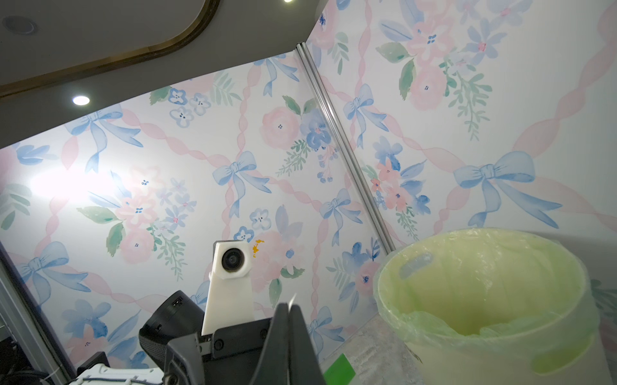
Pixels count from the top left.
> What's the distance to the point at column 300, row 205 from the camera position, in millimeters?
~771mm
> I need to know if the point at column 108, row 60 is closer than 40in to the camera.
No
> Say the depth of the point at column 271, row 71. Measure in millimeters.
~771mm
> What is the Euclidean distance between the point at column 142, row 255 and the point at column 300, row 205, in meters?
~0.491m
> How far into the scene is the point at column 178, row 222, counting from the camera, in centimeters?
~64.1cm
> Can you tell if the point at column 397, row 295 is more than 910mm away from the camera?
No
